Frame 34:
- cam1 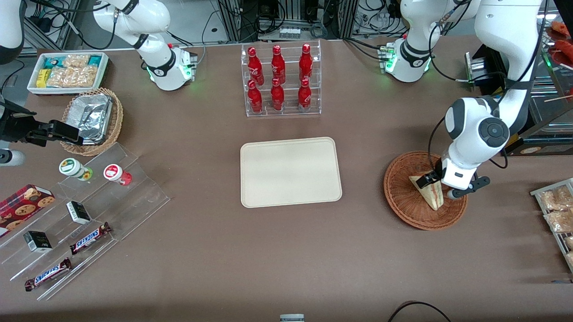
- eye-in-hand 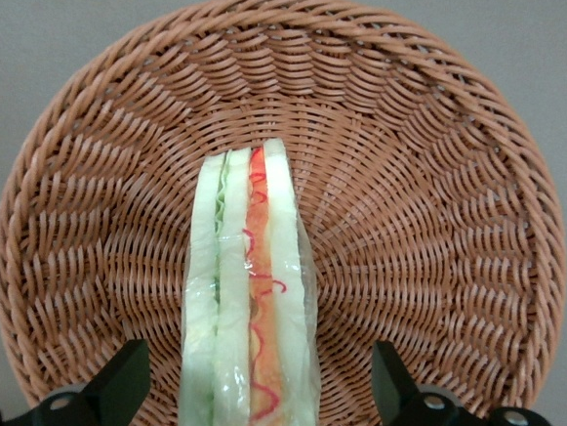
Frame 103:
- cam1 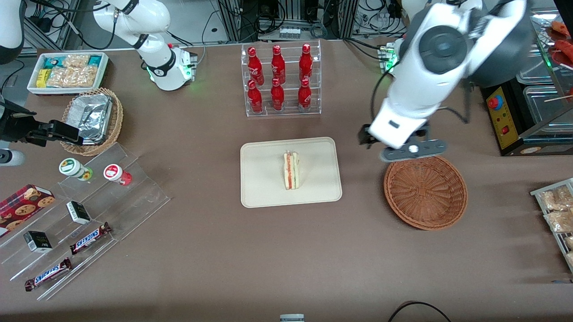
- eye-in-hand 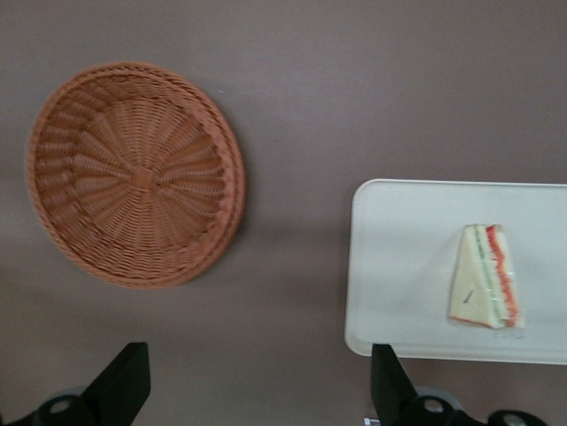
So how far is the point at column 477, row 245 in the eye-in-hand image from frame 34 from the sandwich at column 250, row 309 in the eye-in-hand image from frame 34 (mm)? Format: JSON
{"result_mm": 145}
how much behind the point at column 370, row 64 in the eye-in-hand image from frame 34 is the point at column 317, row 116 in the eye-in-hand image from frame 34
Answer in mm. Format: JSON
{"result_mm": 34}
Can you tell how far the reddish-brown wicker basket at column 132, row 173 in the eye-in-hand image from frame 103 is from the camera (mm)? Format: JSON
{"result_mm": 536}
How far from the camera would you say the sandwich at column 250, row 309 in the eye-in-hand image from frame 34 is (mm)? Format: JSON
{"result_mm": 144}
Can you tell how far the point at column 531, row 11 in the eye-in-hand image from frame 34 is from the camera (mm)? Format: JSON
{"result_mm": 232}
